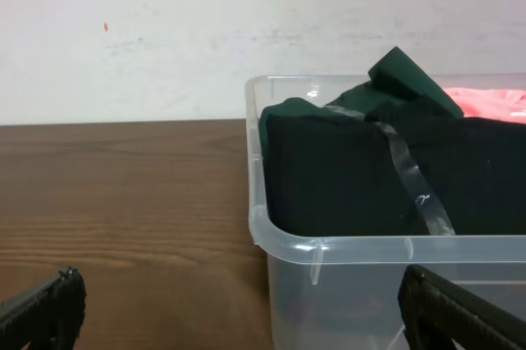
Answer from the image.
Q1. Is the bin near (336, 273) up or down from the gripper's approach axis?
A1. Down

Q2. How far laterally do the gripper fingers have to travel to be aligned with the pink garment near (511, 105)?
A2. Right: 27.0 cm

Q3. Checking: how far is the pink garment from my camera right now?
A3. 32.1 cm

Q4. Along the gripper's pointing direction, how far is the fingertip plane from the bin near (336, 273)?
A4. 5.8 cm

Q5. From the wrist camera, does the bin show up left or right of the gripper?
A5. Right

